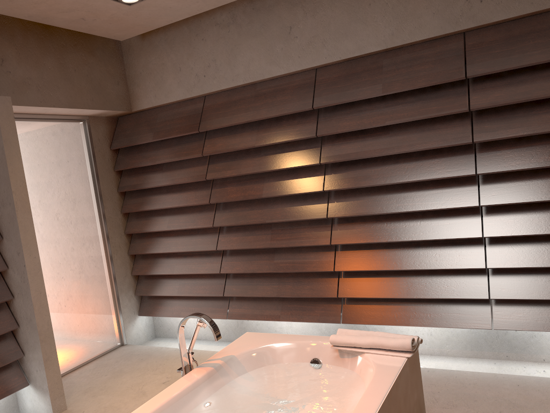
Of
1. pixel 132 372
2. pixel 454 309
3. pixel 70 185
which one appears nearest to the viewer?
pixel 454 309

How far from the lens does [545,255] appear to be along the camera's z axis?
2730mm

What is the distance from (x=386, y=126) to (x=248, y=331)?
79.8 inches

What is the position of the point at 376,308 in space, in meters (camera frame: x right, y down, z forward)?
(0.70, 0.71, 3.28)

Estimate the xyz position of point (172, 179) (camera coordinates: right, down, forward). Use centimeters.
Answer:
(-85, -22, 394)

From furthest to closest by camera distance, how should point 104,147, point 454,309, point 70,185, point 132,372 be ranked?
point 104,147
point 70,185
point 132,372
point 454,309

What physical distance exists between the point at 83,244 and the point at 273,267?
63.0 inches

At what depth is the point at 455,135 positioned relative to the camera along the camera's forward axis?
287cm

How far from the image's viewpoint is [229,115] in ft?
11.9

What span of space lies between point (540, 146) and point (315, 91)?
1.43 m

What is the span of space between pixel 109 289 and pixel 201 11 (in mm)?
2400

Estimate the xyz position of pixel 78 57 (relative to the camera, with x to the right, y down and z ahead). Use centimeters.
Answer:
(-152, -115, 368)

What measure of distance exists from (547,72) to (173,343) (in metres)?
3.51

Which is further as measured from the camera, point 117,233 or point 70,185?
point 117,233

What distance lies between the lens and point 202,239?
391cm

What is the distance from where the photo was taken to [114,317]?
4.13m

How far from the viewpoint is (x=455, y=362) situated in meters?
3.12

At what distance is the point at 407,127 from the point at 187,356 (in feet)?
6.34

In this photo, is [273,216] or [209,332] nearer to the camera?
[273,216]

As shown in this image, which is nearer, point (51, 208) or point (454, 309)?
point (454, 309)

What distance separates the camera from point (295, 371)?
218cm

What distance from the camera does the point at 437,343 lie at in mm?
3242

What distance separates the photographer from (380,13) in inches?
119
